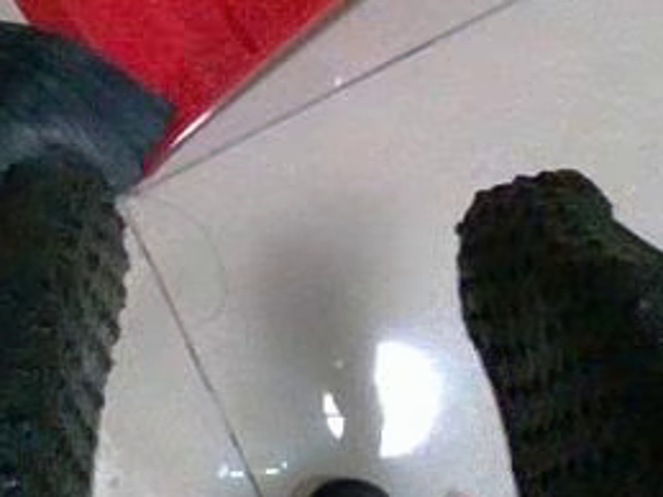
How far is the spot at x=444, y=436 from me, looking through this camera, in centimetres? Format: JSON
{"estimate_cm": 65.5}

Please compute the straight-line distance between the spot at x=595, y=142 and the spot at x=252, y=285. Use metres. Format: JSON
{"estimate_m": 0.234}

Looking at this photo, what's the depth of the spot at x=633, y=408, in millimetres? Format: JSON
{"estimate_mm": 75}

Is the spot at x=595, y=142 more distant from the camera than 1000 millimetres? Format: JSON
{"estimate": false}

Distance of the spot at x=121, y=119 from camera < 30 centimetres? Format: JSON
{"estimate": false}

